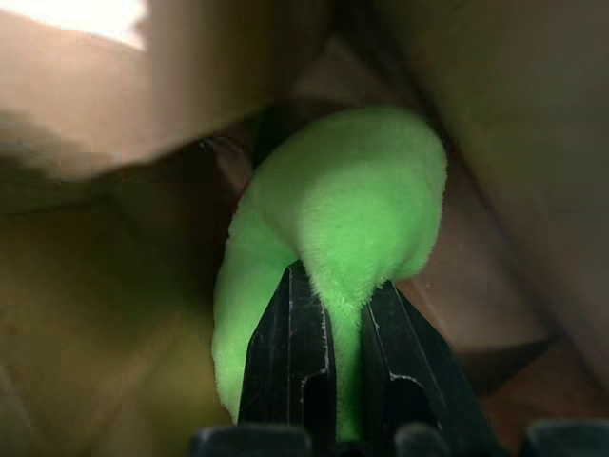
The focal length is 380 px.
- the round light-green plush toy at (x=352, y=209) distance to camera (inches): 3.0
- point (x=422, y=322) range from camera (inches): 2.8
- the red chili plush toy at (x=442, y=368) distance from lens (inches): No red chili plush toy visible.
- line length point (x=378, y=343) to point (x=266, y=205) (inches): 2.0
